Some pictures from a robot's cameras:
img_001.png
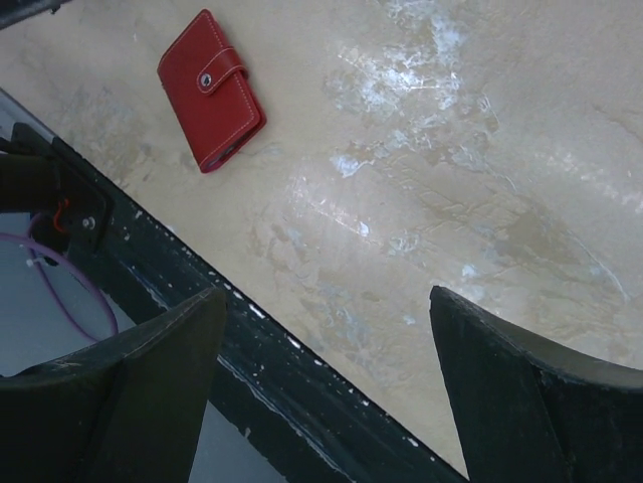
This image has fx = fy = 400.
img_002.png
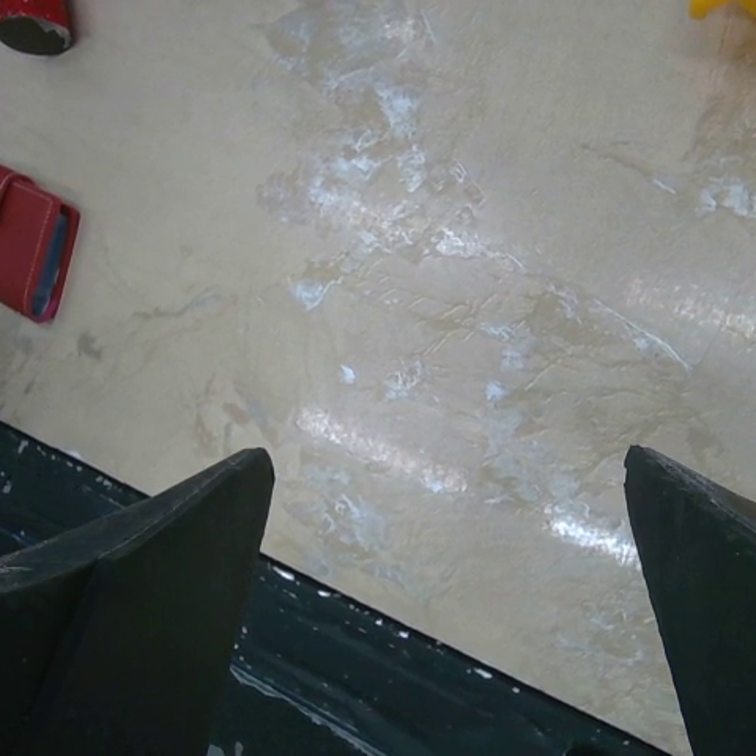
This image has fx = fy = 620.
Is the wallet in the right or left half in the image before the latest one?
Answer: left
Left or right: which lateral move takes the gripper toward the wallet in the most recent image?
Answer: left
